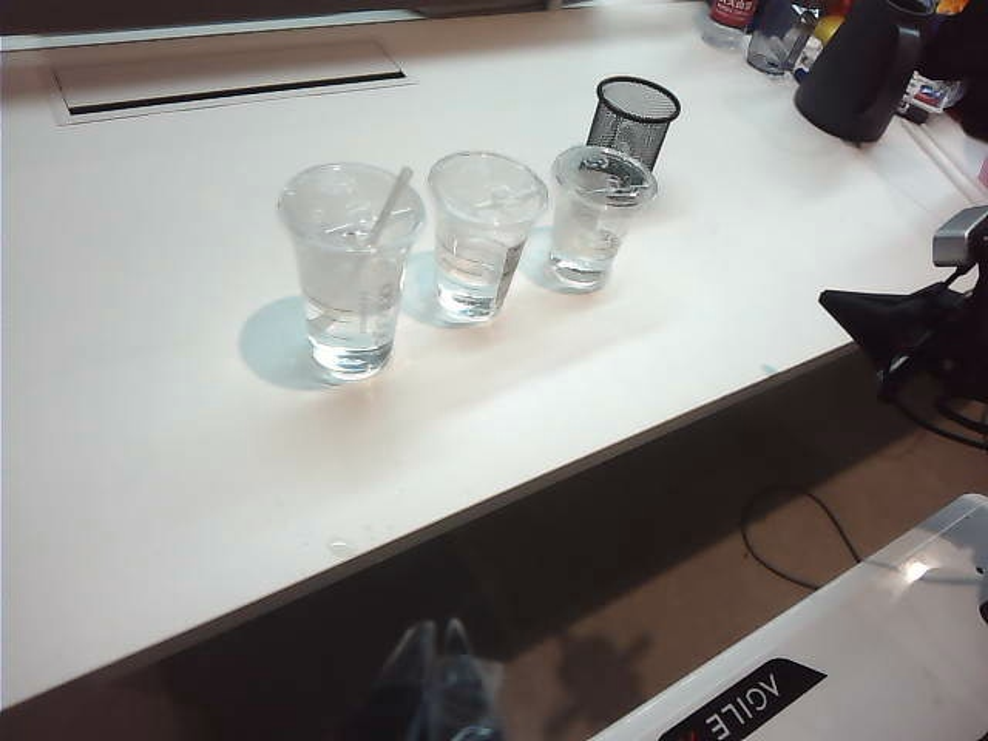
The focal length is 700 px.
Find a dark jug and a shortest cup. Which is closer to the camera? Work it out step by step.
Dark jug: at (849, 96), depth ~ 96.8 cm
Shortest cup: at (605, 186), depth ~ 62.8 cm
Depths: 62.8 < 96.8
Answer: shortest cup
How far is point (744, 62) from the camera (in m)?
1.126
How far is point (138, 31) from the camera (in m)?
0.832
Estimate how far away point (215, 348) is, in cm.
56.2
